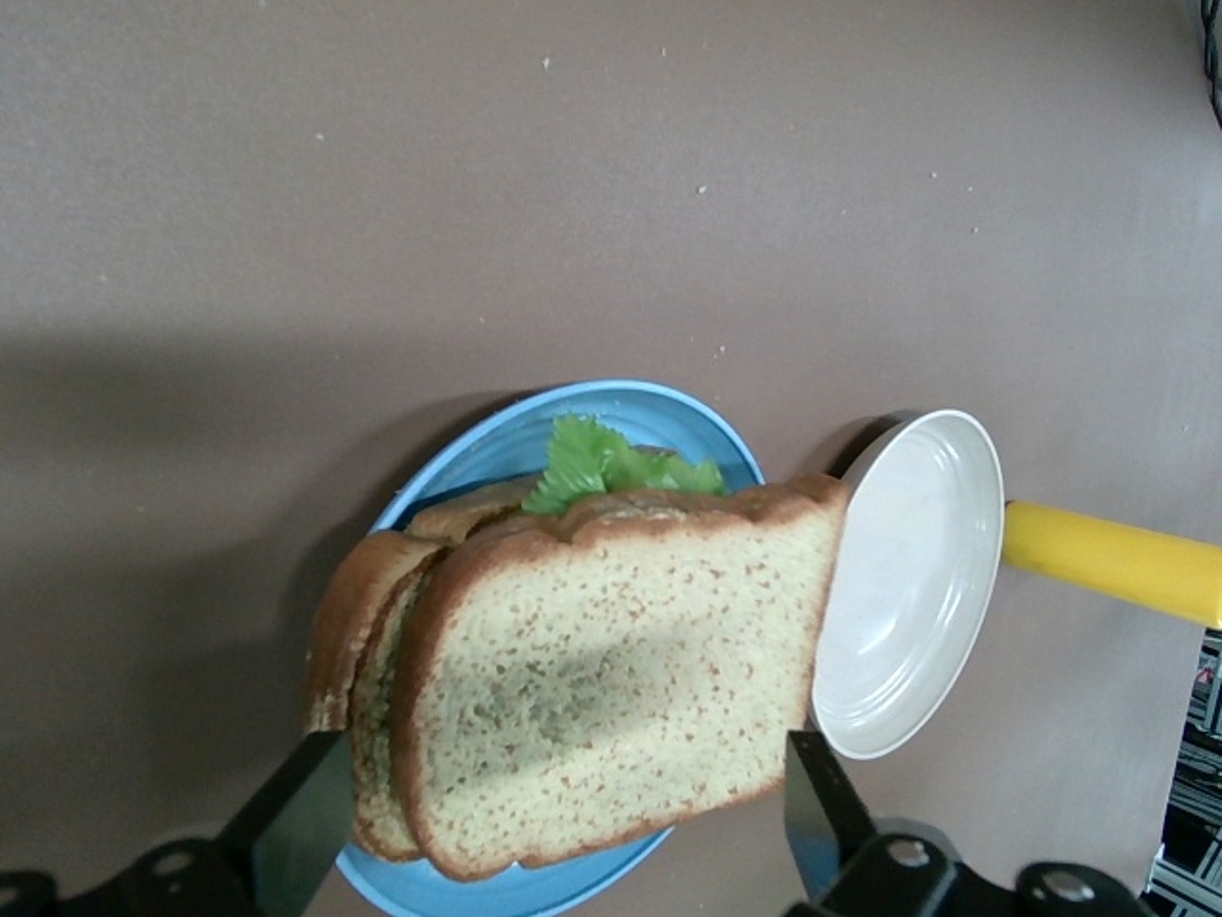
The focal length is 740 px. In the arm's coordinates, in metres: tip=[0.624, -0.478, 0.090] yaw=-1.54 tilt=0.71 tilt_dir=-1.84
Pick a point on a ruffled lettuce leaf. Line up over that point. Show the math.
Ruffled lettuce leaf: at (592, 457)
Where the gripper would land: (494, 684)
Offset right in the picture: about 0.052 m
Offset up in the picture: about 0.045 m
Picture right, in the arm's axes = (cos(yaw), sin(yaw)) = (cos(-1.54), sin(-1.54)) = (0.031, -1.000)
Picture up, in the arm's axes = (-sin(yaw), cos(yaw)) = (1.000, 0.031)
Move = offset right * picture right + offset up * picture up = 0.052 * (0.031, -1.000) + 0.045 * (1.000, 0.031) = (0.047, -0.051) m
New position = tip + move = (0.624, -0.478) + (0.047, -0.051) = (0.671, -0.529) m
Length of the move = sqrt(0.047^2 + (-0.051)^2) = 0.069 m
Lined up before moving (within 0.02 m)? 0.069 >= 0.02, so no
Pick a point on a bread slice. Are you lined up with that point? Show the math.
Bread slice: at (604, 673)
Where the gripper would land: (494, 684)
Offset right in the picture: about 0.031 m
Offset up in the picture: about -0.006 m
Picture right, in the arm's axes = (cos(yaw), sin(yaw)) = (cos(-1.54), sin(-1.54)) = (0.031, -1.000)
Picture up, in the arm's axes = (-sin(yaw), cos(yaw)) = (1.000, 0.031)
Move = offset right * picture right + offset up * picture up = 0.031 * (0.031, -1.000) + (-0.006) * (1.000, 0.031) = (-0.005, -0.031) m
New position = tip + move = (0.624, -0.478) + (-0.005, -0.031) = (0.619, -0.509) m
Length of the move = sqrt((-0.005)^2 + (-0.031)^2) = 0.031 m
Lined up (within 0.02 m)? 0.031 >= 0.02, so no
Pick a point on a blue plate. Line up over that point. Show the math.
Blue plate: at (503, 447)
Where the gripper would land: (494, 684)
Offset right in the picture: about 0.038 m
Offset up in the picture: about 0.045 m
Picture right, in the arm's axes = (cos(yaw), sin(yaw)) = (cos(-1.54), sin(-1.54)) = (0.031, -1.000)
Picture up, in the arm's axes = (-sin(yaw), cos(yaw)) = (1.000, 0.031)
Move = offset right * picture right + offset up * picture up = 0.038 * (0.031, -1.000) + 0.045 * (1.000, 0.031) = (0.046, -0.037) m
New position = tip + move = (0.624, -0.478) + (0.046, -0.037) = (0.670, -0.515) m
Length of the move = sqrt(0.046^2 + (-0.037)^2) = 0.059 m
Lined up before moving (within 0.02 m)? 0.059 >= 0.02, so no
